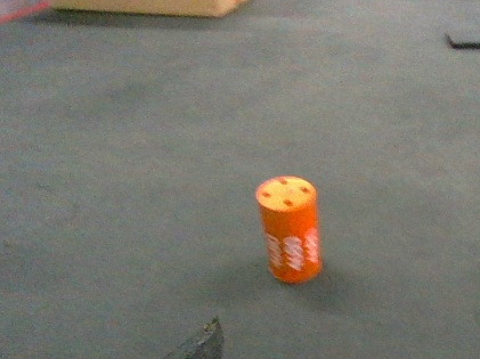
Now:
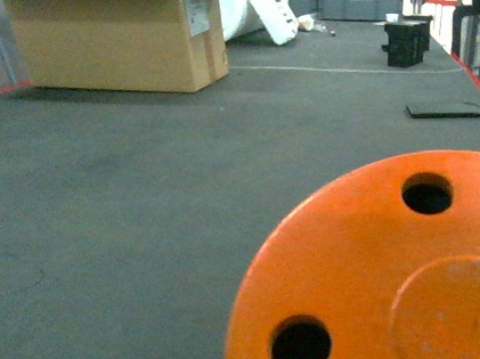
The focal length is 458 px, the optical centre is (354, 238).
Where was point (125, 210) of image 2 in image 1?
[155, 142]
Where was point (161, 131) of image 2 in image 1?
[187, 59]
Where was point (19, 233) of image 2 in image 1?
[50, 164]
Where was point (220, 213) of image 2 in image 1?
[252, 148]
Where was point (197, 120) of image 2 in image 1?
[224, 47]
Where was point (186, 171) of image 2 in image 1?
[215, 102]
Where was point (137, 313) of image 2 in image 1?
[173, 251]
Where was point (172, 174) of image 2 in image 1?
[201, 106]
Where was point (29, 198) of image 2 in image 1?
[57, 128]
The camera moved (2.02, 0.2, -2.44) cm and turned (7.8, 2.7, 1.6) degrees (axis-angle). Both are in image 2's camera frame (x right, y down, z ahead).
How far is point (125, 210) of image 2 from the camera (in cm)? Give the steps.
In image 1: (155, 142)
Lens distortion: small
Corrected for the turn = (155, 142) rotated by (-7.8, -2.7, -1.6) degrees = (131, 210)
Parallax in x = 131 - 125 = 6 px, too small to triangulate
Depth by eye ≈ 62.7 cm
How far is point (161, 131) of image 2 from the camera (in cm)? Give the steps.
In image 1: (187, 59)
Lens distortion: small
Corrected for the turn = (187, 59) rotated by (-7.8, -2.7, -1.6) degrees = (166, 130)
Parallax in x = 166 - 161 = 5 px, too small to triangulate
Depth by eye ≈ 92.7 cm
